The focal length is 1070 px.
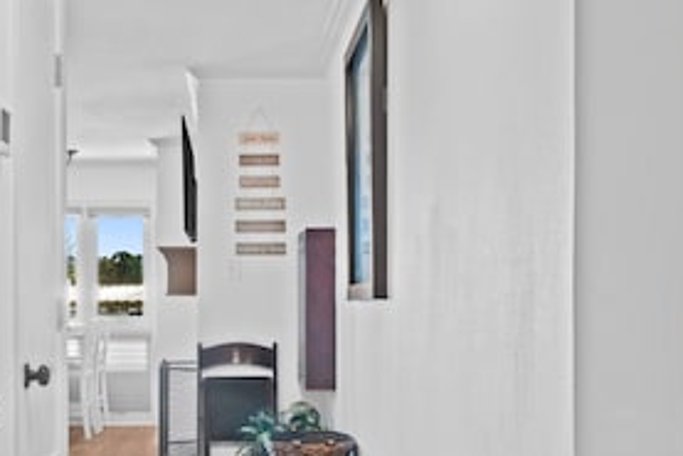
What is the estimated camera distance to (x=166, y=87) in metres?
6.89

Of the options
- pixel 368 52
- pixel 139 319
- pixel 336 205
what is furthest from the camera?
pixel 139 319

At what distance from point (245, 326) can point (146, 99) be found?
1858 millimetres

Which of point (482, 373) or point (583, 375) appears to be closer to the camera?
point (583, 375)

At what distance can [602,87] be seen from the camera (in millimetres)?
1690

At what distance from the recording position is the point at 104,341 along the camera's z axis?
10.1m

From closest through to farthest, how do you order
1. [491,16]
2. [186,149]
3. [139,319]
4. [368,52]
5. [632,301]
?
[632,301]
[491,16]
[368,52]
[186,149]
[139,319]

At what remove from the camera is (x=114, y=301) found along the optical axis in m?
10.3

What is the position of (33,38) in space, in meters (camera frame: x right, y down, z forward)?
(-0.87, -0.53, 3.02)

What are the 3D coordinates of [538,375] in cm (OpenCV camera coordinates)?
(35, 26, 190)

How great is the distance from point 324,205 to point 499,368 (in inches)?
173

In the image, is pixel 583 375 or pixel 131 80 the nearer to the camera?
pixel 583 375

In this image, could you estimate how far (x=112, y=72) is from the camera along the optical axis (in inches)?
255

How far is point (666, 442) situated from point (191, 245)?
793cm

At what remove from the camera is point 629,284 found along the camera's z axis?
166cm

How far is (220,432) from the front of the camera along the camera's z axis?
6.35 meters

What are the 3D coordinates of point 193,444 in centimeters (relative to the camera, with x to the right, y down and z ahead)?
(-108, 158, 761)

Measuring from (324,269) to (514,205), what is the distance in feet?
12.1

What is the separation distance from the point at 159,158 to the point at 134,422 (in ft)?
8.77

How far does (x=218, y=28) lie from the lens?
5463mm

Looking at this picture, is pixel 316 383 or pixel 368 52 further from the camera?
pixel 316 383

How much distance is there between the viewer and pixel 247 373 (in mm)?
6436

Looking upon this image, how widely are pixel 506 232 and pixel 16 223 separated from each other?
4.11ft
